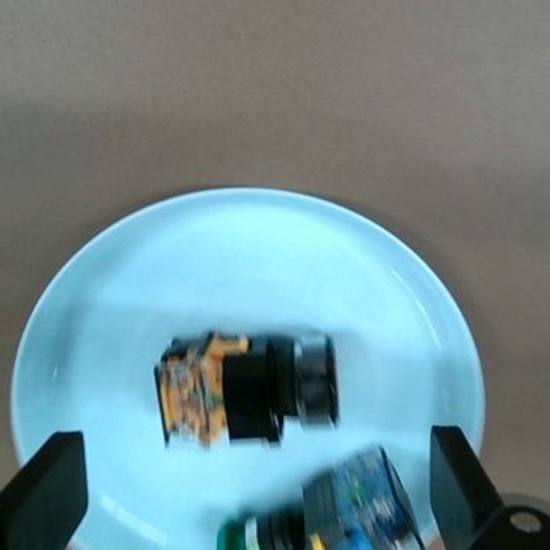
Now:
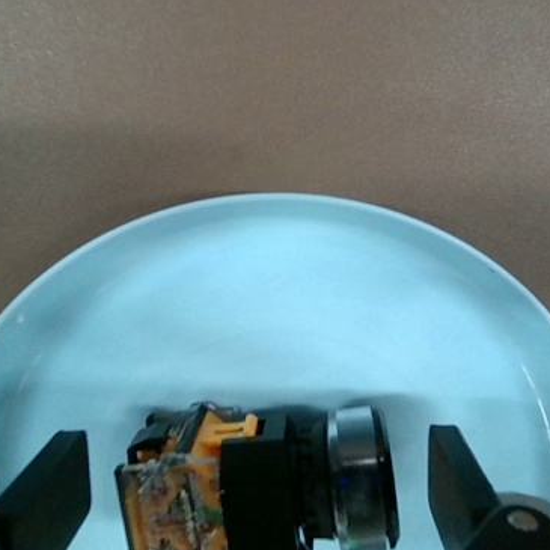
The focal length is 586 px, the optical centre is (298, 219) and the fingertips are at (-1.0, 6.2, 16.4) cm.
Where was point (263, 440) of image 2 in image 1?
[252, 355]
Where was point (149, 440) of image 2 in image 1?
[175, 353]
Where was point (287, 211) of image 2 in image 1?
[258, 201]
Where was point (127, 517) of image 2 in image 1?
[161, 399]
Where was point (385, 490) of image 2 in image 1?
[330, 388]
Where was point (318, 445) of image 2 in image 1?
[288, 359]
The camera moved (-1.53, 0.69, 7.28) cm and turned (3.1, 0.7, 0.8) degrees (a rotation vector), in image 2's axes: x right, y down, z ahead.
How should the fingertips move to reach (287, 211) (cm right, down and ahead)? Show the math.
Match in image 1: (258, 201)
Lens distortion: small
Corrected for the turn = (258, 201) rotated by (-3.1, -0.7, -0.8) degrees = (251, 233)
Parallax in x = 251 - 287 = -36 px
Pixels from centre = 251 - 298 = -47 px
Depth = (focal length · move right - pixels from centre · move ahead) / parallax = (586 · (-1.53) - (-47) · 7.28) / (-36) = (-896.58 - (-342.16)) / (-36) = -554.42 / (-36) = 15.4 cm
Right of the camera = (x - centre x) · depth / focal length = (287 - 298) · 15.4 / 586 = -0.3 cm
Down from the camera = (y - centre y) · depth / focal length = (211 - 219) · 15.4 / 586 = -0.2 cm
From the fingertips = (right, down, depth) - fingertips = (-0.3, -0.2, 15.4) - (-1.0, 6.2, 16.4) = (0.7, -6.4, -1.0) cm
Is that point where the fingertips would close? no
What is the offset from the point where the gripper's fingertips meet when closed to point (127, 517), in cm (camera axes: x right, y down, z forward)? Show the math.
Match in image 1: (161, 399)
Lens distortion: small
Corrected for the turn = (161, 399) rotated by (-3.1, -0.7, -0.8) degrees = (154, 437)
Parallax in y = 437 - 517 = -80 px
Pixels from centre = 437 - 219 = 218 px
Depth = (focal length · move down - pixels from centre · move ahead) / parallax = (586 · 0.69 - 218 · 7.28) / (-80) = (404.34 - 1587.04) / (-80) = -1182.7 / (-80) = 14.8 cm
Right of the camera = (x - centre x) · depth / focal length = (127 - 298) · 14.8 / 586 = -4.3 cm
Down from the camera = (y - centre y) · depth / focal length = (517 - 219) · 14.8 / 586 = 7.5 cm
From the fingertips = (right, down, depth) - fingertips = (-4.3, 7.5, 14.8) - (-1.0, 6.2, 16.4) = (-3.3, 1.3, -1.6) cm
Is that point where the fingertips would close? maybe
